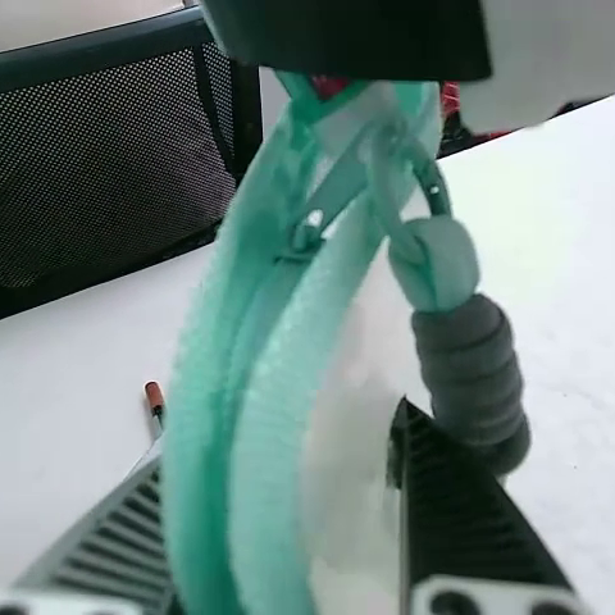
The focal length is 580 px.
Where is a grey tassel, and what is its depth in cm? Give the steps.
Location: (470, 370)
Edges: (430, 398), (521, 378)
Size in pixels = sqrt((521 - 430)^2 + (398 - 378)^2) = 93 px
Actual size: about 2.3 cm
Depth = focal length * actual size / size in pixels = 580 * 2.3 / 93 = 14.3 cm
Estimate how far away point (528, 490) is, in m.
0.319
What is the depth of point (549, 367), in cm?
38.9
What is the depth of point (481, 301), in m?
0.143
